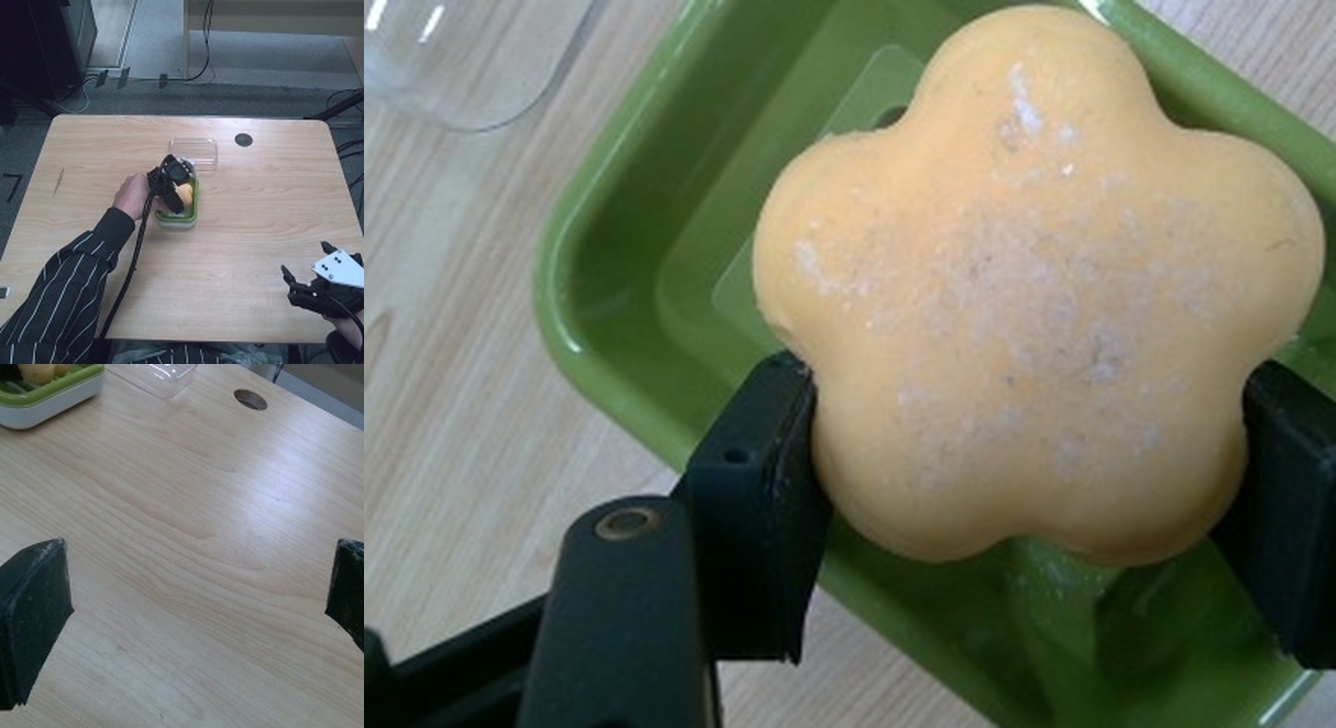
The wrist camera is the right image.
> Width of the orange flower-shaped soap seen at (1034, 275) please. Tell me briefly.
Approximately 2.5 in.
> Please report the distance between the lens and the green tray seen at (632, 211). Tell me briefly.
Maybe 4.2 in.
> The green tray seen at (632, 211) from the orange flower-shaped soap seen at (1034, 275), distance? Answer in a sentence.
They're about 2.7 in apart.
